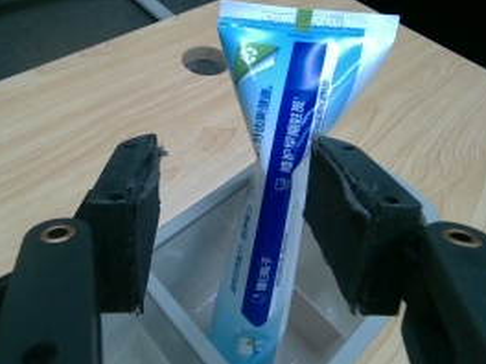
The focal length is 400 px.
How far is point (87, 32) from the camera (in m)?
1.494
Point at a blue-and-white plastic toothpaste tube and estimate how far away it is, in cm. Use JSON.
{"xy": [304, 54], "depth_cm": 12.9}
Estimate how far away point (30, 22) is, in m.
1.506
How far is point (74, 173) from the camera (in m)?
0.305
